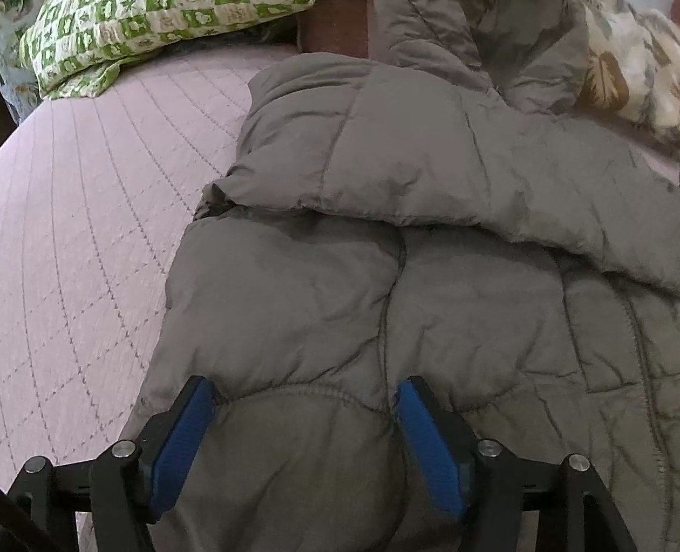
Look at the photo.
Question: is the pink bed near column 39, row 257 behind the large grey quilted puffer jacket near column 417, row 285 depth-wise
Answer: yep

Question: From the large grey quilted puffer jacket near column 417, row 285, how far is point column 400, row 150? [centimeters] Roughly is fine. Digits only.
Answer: 6

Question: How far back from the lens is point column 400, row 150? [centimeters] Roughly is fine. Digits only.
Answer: 14

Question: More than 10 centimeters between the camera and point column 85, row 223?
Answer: yep

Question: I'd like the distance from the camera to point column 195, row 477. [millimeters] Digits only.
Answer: 88

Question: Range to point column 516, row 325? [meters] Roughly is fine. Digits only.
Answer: 0.12

